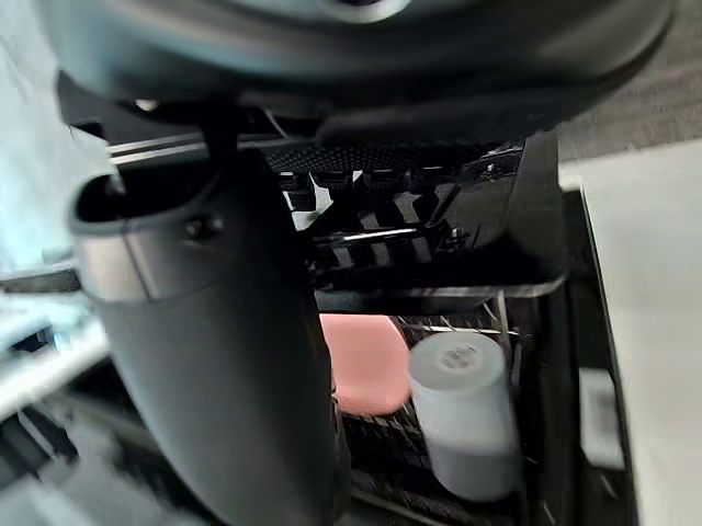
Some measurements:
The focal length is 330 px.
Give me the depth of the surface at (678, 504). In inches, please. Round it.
5 inches
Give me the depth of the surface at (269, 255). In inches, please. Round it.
2 inches
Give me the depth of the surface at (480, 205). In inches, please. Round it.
4 inches
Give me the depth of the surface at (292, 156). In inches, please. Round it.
3 inches
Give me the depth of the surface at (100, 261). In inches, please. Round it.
2 inches
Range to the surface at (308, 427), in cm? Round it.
7 centimeters
